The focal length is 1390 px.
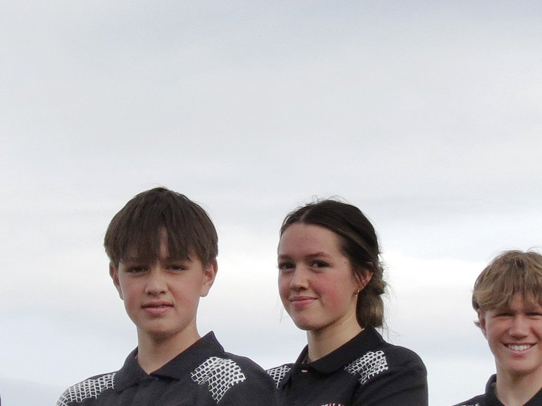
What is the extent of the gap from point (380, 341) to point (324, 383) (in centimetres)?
27

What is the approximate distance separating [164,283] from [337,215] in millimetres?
983

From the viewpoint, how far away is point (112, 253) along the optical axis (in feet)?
15.7

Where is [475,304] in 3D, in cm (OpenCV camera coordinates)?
(87, 43, 595)

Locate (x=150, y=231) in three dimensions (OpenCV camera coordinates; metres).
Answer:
(-0.41, 0.09, 4.66)

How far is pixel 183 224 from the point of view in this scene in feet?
15.4

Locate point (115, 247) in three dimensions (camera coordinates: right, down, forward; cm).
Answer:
(-54, 15, 476)

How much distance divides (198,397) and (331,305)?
2.88 feet

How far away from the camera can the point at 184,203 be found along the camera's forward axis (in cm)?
478

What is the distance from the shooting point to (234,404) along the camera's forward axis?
4524 mm

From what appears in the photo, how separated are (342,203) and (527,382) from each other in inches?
43.4

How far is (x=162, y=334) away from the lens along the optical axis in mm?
4660

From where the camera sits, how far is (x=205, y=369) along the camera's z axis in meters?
4.63

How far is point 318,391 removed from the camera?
17.2ft

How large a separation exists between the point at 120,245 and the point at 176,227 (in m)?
0.22

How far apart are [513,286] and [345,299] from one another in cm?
85

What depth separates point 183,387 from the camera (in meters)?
4.59

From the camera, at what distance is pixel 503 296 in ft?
18.8
